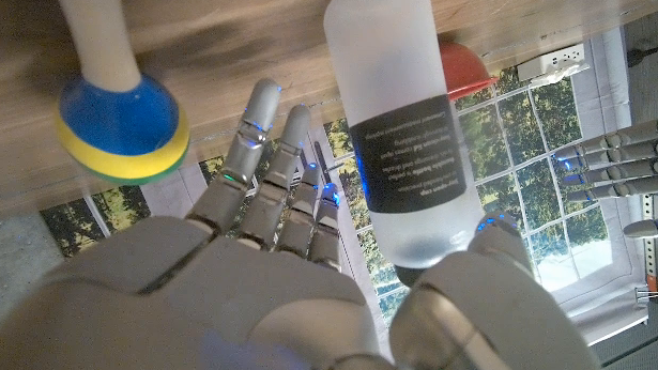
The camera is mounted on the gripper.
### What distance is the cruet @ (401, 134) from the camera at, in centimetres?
Approximately 12.5 centimetres.

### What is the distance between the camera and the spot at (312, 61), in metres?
Approximately 0.208 metres.

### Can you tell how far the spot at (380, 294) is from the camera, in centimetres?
Approximately 70.1 centimetres.

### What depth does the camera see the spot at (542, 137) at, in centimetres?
Approximately 74.2 centimetres.

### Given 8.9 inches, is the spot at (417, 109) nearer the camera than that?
Yes.

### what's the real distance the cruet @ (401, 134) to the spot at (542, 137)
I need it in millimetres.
Approximately 879 millimetres.

